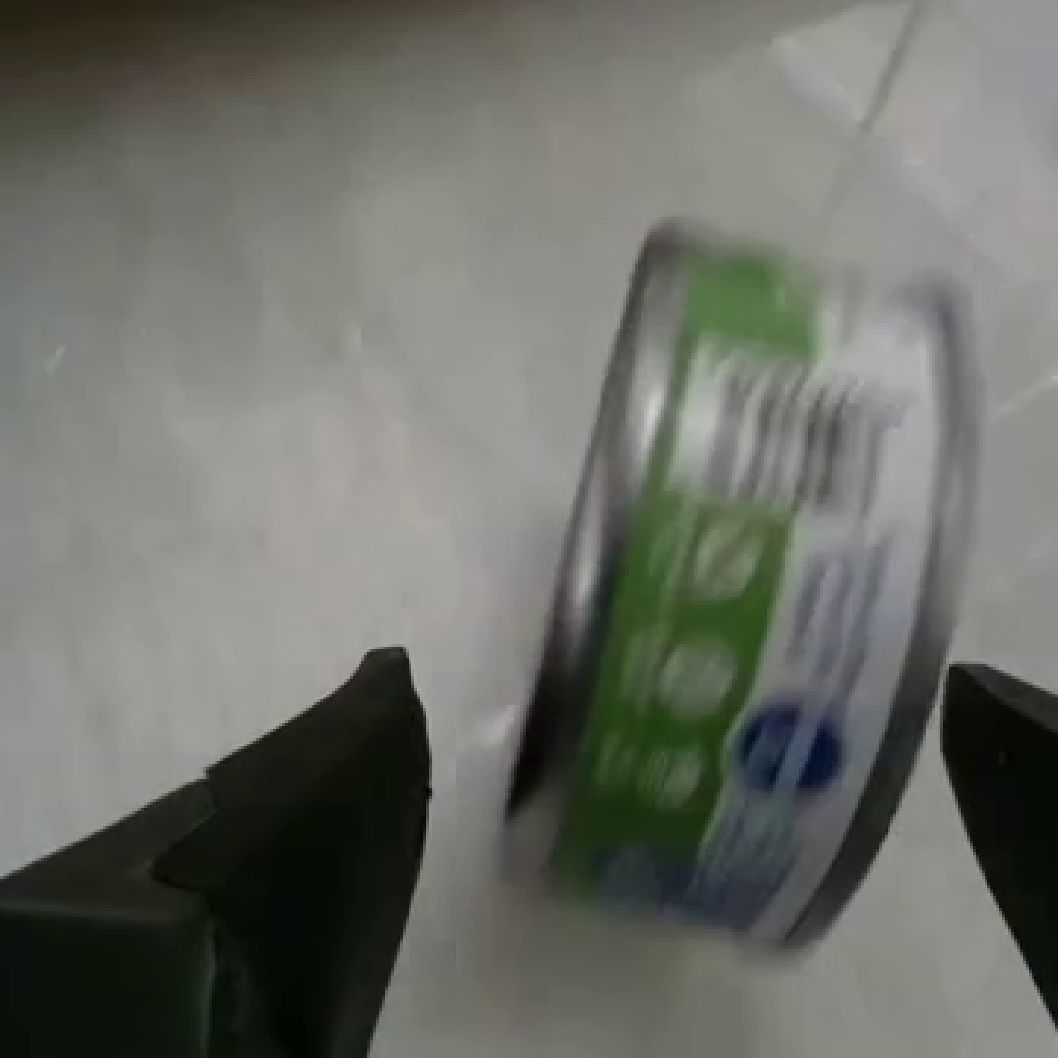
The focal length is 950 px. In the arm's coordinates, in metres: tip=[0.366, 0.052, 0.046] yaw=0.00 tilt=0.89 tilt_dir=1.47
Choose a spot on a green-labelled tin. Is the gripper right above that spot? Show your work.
Green-labelled tin: at (759, 589)
Where the gripper would land: (703, 695)
Gap right in the image: about 0.000 m
Gap up in the image: about 0.002 m
Image right, in the arm's axes = (cos(yaw), sin(yaw)) = (cos(0.00), sin(0.00)) = (1.000, 0.000)
Image up, in the arm's axes = (-sin(yaw), cos(yaw)) = (0.000, 1.000)
Move = gap right * image right + gap up * image up = 0.000 * (1.000, 0.000) + 0.002 * (0.000, 1.000) = (0.000, 0.002) m
Goal = tip + move = (0.366, 0.052) + (0.000, 0.002) = (0.366, 0.054) m
Distance to move = sqrt(0.000^2 + 0.002^2) = 0.002 m
Lined up (within 0.02 m)? 0.002 < 0.02, so yes
